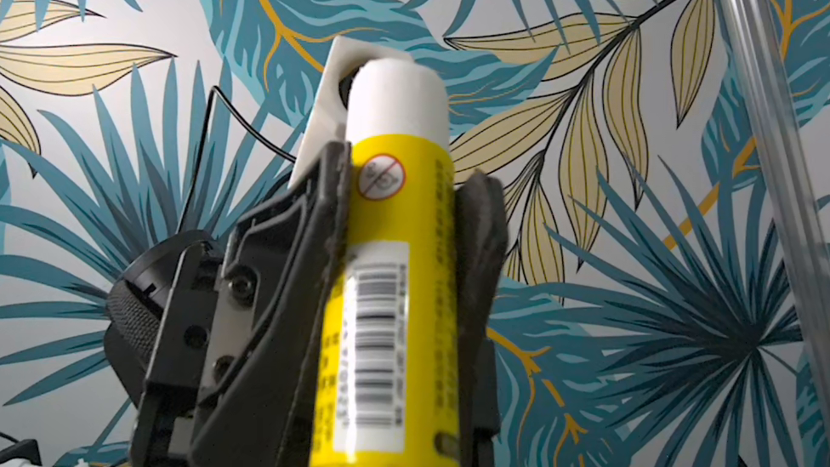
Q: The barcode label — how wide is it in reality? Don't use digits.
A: One centimetre.
